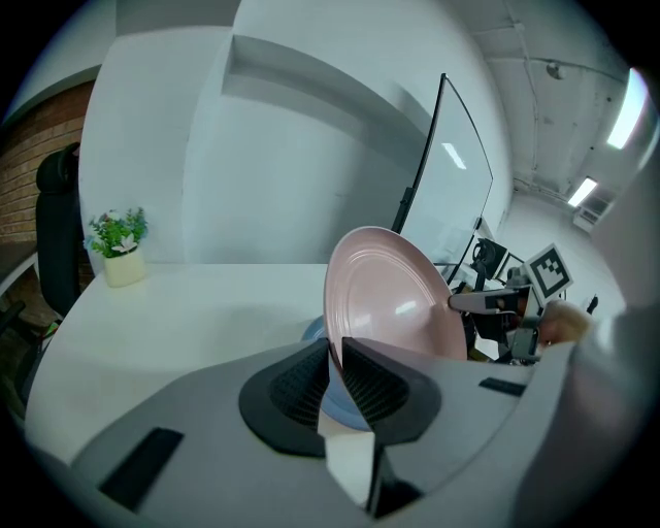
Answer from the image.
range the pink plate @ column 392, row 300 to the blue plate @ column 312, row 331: 17 cm
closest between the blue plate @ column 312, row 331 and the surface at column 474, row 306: the surface at column 474, row 306
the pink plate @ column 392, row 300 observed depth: 17 cm
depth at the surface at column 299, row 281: 49 cm
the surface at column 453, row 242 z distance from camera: 94 cm
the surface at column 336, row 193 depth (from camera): 71 cm
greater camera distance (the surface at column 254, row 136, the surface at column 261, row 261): the surface at column 261, row 261
